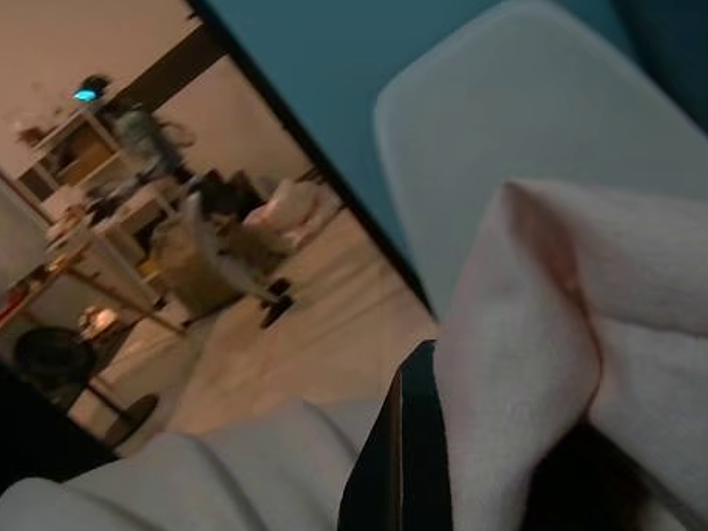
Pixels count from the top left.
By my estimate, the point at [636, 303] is 6.2 centimetres from the camera.
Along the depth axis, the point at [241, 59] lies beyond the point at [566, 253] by 75.7 centimetres.
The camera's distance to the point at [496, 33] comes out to 75.2 centimetres.
